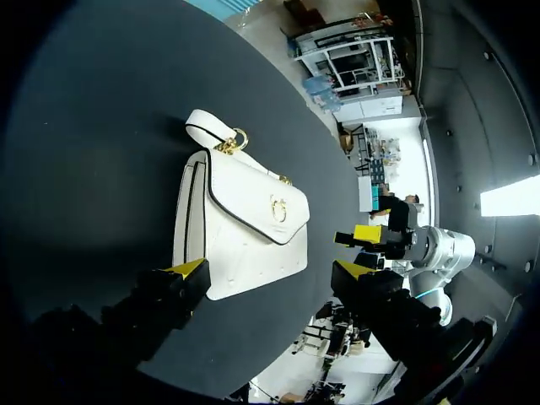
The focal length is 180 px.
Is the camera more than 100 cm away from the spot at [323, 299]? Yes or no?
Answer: no
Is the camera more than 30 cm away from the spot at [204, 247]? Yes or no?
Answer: no
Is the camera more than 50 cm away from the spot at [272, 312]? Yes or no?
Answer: no
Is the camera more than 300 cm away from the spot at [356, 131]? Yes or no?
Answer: yes
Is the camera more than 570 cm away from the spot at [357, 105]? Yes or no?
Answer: no
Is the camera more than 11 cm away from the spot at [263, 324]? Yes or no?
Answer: yes
